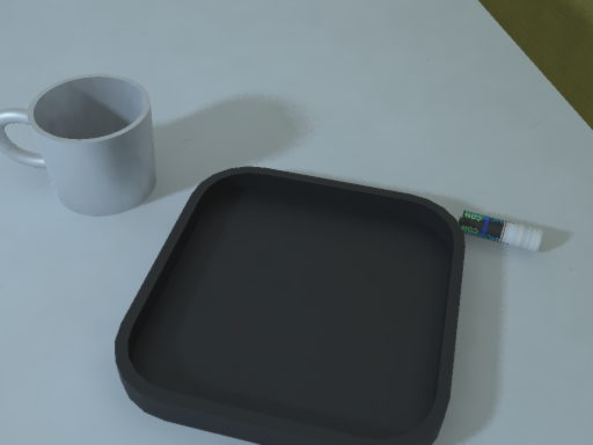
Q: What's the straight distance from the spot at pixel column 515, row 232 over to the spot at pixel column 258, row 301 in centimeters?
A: about 16.6 centimetres
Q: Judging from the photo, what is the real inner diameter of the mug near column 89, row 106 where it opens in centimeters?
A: about 6.7 centimetres
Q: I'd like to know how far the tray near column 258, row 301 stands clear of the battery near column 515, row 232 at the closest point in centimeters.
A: about 0.6 centimetres
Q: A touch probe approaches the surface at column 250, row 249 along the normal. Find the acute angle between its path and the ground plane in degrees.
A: about 90 degrees
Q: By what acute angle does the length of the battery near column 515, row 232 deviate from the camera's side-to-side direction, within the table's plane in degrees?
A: about 20 degrees
